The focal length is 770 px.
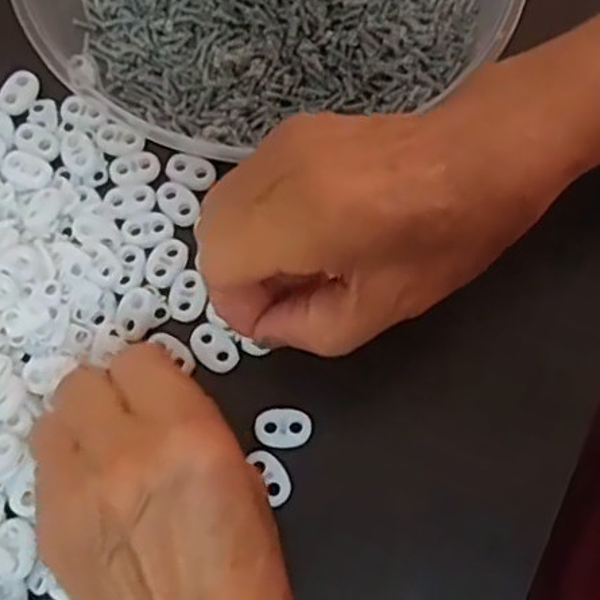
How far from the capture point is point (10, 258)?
1.007 ft

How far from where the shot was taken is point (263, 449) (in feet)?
1.011

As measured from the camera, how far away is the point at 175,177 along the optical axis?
13.55 inches

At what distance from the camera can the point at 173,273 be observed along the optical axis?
33.0 centimetres

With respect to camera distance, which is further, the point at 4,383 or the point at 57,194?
the point at 57,194

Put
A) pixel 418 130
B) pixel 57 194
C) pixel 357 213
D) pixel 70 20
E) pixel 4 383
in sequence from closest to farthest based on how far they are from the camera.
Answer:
pixel 357 213
pixel 418 130
pixel 4 383
pixel 57 194
pixel 70 20

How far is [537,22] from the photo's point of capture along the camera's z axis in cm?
64.5

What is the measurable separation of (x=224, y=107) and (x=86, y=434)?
169mm

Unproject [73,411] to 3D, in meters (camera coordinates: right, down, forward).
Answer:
(-0.076, 0.037, 0.256)

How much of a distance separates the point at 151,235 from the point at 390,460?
142 mm

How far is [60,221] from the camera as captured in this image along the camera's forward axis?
1.088 feet

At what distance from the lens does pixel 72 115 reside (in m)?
0.353

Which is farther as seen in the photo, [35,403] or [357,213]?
[35,403]

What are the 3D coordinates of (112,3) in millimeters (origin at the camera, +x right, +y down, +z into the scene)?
(-90, -143, 368)

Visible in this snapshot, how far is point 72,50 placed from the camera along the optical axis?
14.48 inches

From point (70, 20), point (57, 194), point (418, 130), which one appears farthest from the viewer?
point (70, 20)

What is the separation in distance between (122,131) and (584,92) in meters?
0.202

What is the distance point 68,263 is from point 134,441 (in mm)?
111

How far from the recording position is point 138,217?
1.109 feet

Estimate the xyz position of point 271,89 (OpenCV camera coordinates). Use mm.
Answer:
(-13, -97, 353)

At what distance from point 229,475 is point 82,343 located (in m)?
0.110

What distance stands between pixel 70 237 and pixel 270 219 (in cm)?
14.2

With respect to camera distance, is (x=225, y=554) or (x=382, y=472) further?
(x=382, y=472)
